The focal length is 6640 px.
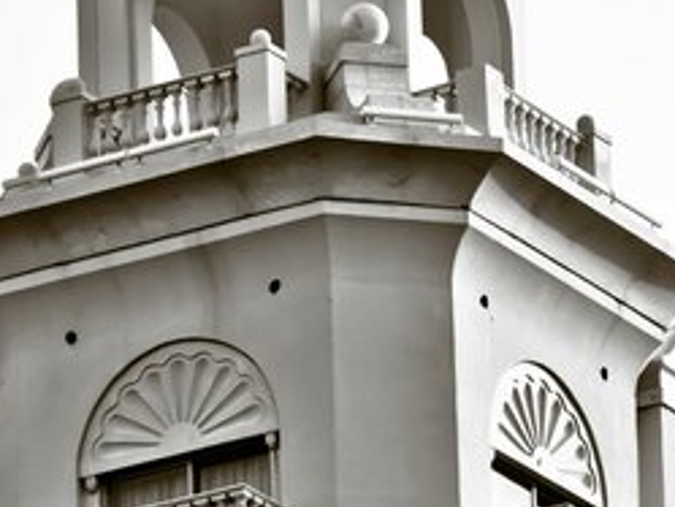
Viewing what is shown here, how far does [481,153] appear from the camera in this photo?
65.2m

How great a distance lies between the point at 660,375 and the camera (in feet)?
226

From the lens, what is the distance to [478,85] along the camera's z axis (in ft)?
218

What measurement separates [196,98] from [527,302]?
3.89m

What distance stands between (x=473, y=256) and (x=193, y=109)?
10.7 feet

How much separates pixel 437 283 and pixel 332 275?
1.10 meters

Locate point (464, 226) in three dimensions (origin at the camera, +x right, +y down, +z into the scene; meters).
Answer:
(1.25, -0.27, 65.37)

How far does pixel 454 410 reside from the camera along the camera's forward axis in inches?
2557

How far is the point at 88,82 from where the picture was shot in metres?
68.3

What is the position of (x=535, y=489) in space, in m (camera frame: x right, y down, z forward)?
(1.98, 2.36, 66.37)

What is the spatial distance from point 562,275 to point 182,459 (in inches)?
174

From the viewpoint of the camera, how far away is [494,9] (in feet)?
227

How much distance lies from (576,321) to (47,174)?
220 inches

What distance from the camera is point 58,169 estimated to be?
2615 inches

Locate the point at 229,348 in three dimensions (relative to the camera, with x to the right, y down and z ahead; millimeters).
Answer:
(-1067, 934, 65445)

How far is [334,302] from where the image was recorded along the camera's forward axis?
64973 mm

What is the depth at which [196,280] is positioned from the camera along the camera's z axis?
65698mm

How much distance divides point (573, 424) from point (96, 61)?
247 inches
